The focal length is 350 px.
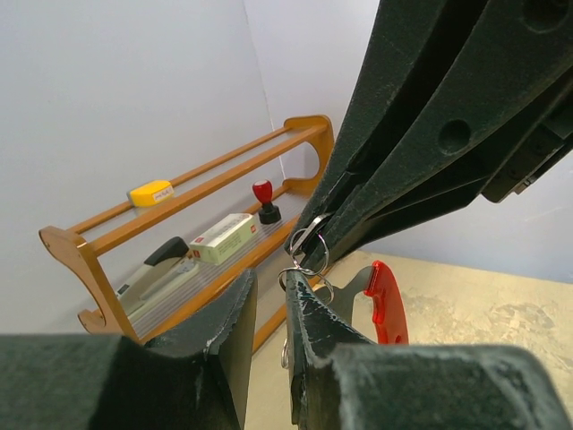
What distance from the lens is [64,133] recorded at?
1.630 feet

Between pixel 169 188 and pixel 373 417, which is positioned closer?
pixel 373 417

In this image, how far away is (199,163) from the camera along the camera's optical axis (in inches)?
26.84

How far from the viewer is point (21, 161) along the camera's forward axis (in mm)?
460

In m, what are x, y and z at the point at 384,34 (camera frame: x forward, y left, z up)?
(0.096, -0.026, 0.051)

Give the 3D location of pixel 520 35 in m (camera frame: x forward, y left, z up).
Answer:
(0.071, -0.048, 0.038)

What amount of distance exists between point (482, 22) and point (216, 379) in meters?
0.092

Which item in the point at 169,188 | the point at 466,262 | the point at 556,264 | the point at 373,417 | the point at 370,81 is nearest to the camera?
the point at 373,417

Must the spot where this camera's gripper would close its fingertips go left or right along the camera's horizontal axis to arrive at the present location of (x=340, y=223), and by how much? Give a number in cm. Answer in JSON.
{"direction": "right", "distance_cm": 2.6}

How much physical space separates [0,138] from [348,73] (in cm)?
55.8

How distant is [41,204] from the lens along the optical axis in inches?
18.99

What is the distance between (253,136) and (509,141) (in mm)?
720

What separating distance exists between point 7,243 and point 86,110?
0.214 m

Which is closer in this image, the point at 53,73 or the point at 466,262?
the point at 53,73

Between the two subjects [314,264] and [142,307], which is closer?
[314,264]

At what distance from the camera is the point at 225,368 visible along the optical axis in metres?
0.071

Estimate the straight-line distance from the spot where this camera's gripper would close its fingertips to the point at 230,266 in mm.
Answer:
410

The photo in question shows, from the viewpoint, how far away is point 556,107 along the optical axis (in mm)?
95

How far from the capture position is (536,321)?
50.8cm

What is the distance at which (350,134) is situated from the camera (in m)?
0.113

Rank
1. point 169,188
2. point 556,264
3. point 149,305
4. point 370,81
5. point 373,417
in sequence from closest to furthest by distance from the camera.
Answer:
point 373,417
point 370,81
point 169,188
point 149,305
point 556,264

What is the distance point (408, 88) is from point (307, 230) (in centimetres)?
6.1

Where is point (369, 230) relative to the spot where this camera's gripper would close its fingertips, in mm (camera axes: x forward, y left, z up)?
(-5, -40, 20)

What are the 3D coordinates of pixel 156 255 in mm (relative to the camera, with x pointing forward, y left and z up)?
(501, 194, -54)

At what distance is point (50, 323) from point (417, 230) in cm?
66.5

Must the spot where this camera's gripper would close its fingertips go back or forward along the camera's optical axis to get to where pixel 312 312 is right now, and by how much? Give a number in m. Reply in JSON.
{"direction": "back", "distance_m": 0.050}

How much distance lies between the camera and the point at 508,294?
1.865 ft
